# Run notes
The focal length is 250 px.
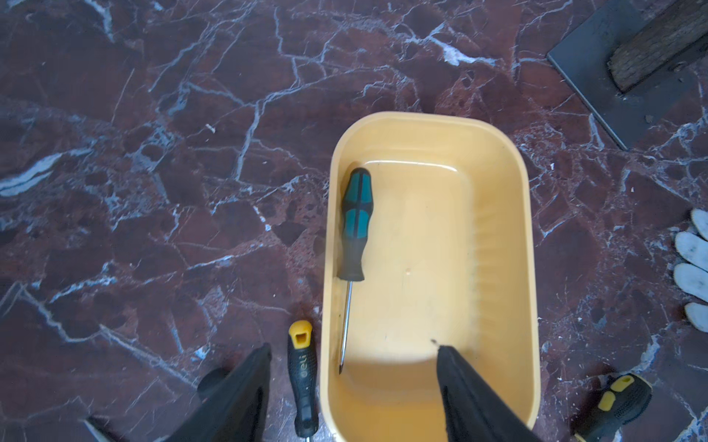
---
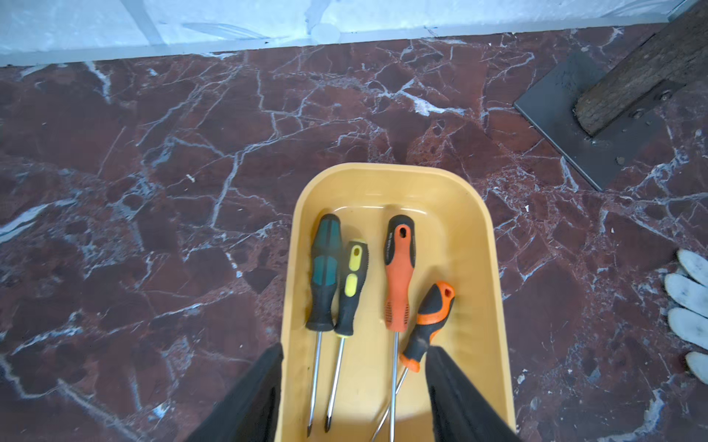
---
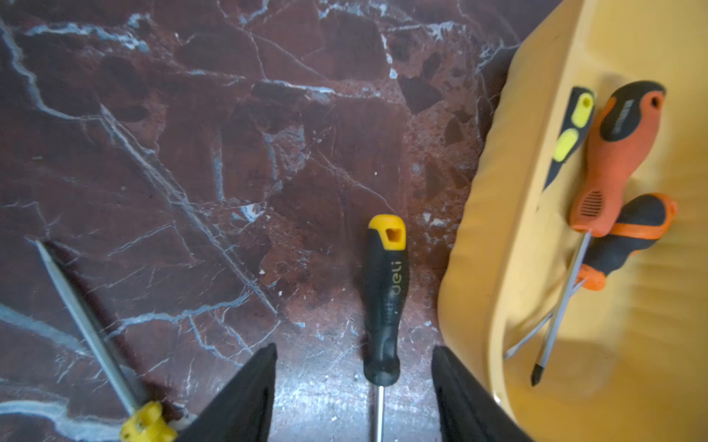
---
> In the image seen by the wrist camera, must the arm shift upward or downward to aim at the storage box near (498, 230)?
up
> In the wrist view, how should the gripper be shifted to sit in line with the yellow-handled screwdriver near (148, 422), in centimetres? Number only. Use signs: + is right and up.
[-9.9, -4.8]
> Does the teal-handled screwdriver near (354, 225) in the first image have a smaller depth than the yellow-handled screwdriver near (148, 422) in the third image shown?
no
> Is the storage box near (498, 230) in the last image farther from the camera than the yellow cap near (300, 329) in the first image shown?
no
